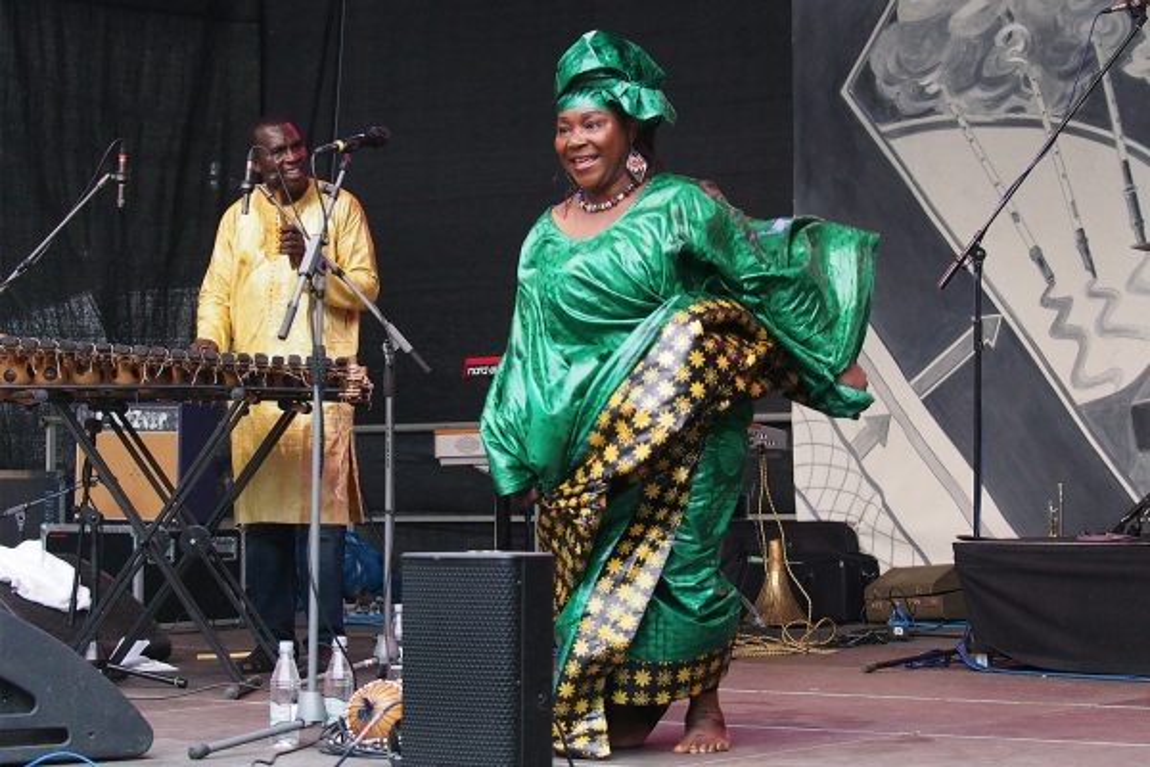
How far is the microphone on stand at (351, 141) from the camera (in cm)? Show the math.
Edge pixels: (314, 150), (389, 134)
Actual span ≈ 22.5 cm
Span in the image = sqrt((389 - 314)^2 + (150 - 134)^2) = 77 px
Focal length ≈ 1880 px
Depth = focal length * actual span / span in the image = 1880 * 22.5 / 77 = 549.4 cm
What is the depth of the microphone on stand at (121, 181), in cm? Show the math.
Edge pixels: (123, 147), (119, 208)
Actual span ≈ 21.2 cm
Span in the image = sqrt((123 - 119)^2 + (208 - 147)^2) = 61 px
Depth = focal length * actual span / span in the image = 1880 * 21.2 / 61 = 653.4 cm
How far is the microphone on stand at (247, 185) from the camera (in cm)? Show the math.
Edge pixels: (249, 146), (244, 215)
Actual span ≈ 21.8 cm
Span in the image = sqrt((249 - 244)^2 + (215 - 146)^2) = 69 px
Depth = focal length * actual span / span in the image = 1880 * 21.8 / 69 = 594.0 cm
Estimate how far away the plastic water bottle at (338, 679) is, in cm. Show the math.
Edge pixels: (337, 636), (337, 720)
Actual span ≈ 25.1 cm
Span in the image = 720 - 636 = 84 px
Depth = focal length * actual span / span in the image = 1880 * 25.1 / 84 = 561.8 cm
